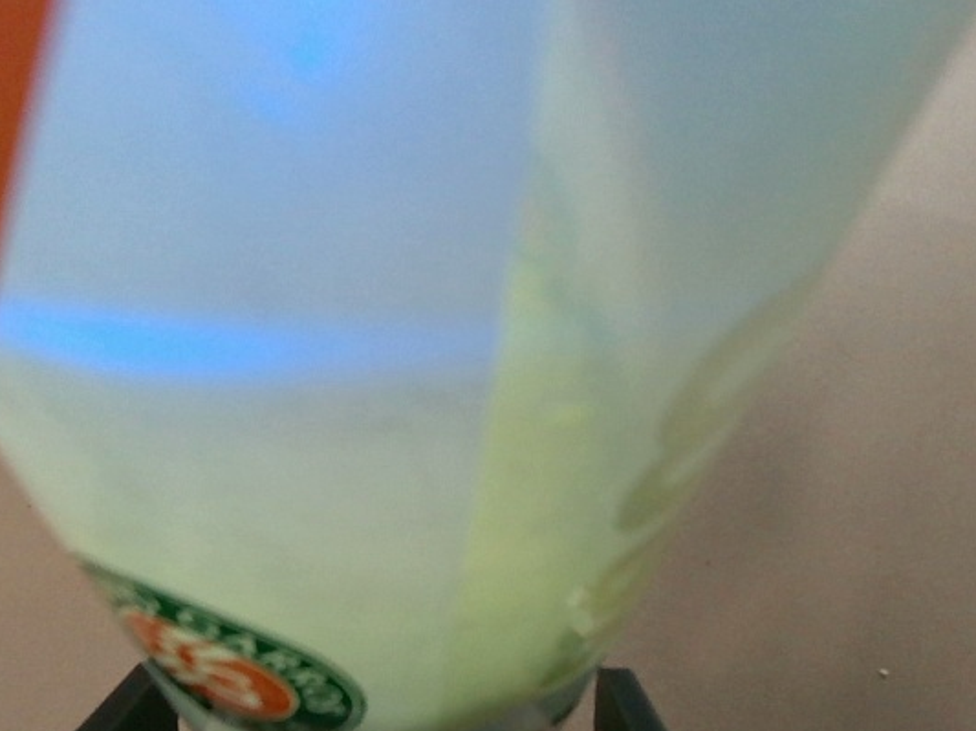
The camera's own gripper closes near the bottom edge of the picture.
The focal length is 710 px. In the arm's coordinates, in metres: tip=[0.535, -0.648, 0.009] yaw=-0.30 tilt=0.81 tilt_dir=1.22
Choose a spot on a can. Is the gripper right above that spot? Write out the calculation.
Can: at (390, 455)
Where the gripper would land: (387, 712)
Offset right in the picture ≈ 0.001 m
Offset up in the picture ≈ -0.016 m, ignoring height (the point only appears above the landing spot because of the viewpoint)
Picture right, in the arm's axes = (cos(yaw), sin(yaw)) = (cos(-0.30), sin(-0.30)) = (0.955, -0.296)
Picture up, in the arm's axes = (-sin(yaw), cos(yaw)) = (0.296, 0.955)
Move = offset right * picture right + offset up * picture up = 0.001 * (0.955, -0.296) + (-0.016) * (0.296, 0.955) = (-0.004, -0.016) m
Goal = tip + move = (0.535, -0.648) + (-0.004, -0.016) = (0.531, -0.664) m
Distance to move = sqrt((-0.004)^2 + (-0.016)^2) = 0.016 m
Lined up (within 0.02 m)? 0.016 < 0.02, so yes
